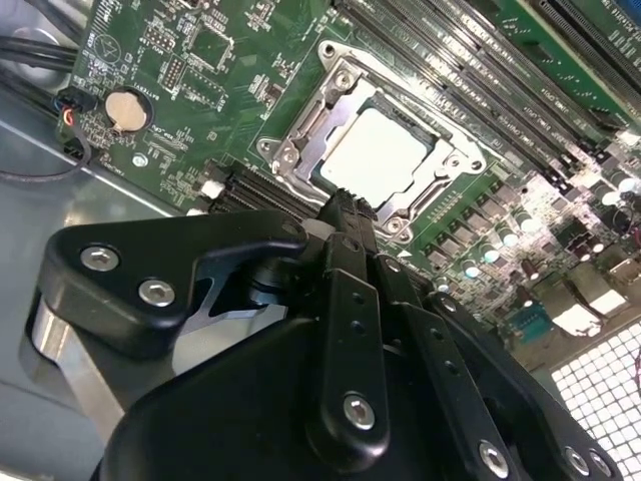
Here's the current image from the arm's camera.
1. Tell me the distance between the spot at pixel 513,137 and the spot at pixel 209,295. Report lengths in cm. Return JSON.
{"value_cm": 16.8}
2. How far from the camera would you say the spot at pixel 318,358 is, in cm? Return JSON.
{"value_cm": 7.3}
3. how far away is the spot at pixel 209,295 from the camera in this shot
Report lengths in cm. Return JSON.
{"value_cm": 9.3}
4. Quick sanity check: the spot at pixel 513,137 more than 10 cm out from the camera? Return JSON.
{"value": true}
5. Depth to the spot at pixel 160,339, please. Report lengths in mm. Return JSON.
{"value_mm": 68}
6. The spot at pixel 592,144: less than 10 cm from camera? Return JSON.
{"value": false}
